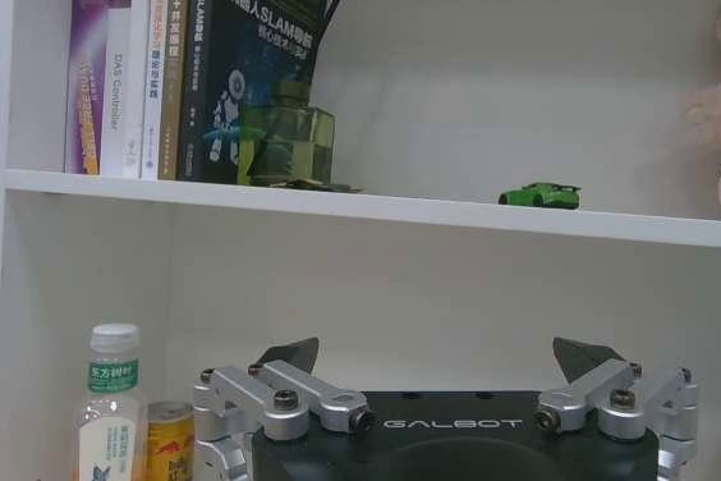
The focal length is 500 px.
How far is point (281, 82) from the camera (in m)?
0.52
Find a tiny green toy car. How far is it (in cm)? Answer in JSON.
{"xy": [540, 195], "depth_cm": 42.0}
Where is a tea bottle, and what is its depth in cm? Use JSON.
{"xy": [109, 431], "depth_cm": 45.0}
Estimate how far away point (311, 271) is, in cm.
64.9
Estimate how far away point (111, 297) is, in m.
0.59
